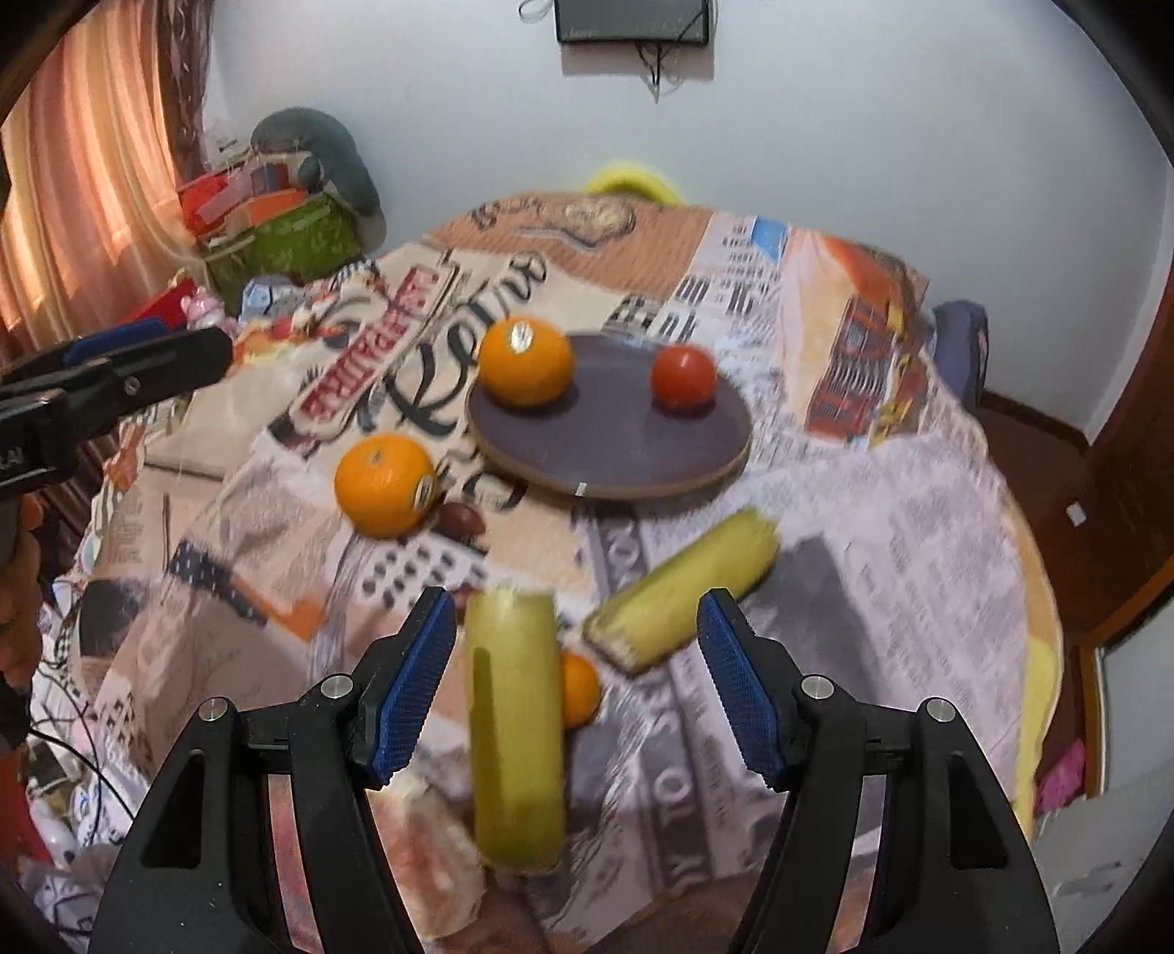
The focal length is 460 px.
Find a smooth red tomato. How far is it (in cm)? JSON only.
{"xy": [682, 382], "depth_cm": 29.3}
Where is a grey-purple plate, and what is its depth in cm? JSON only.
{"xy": [601, 442], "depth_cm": 29.3}
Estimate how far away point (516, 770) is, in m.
0.129
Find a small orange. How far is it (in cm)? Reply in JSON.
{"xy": [385, 481], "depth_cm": 23.2}
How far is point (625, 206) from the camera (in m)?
0.541
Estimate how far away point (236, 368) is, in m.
0.328
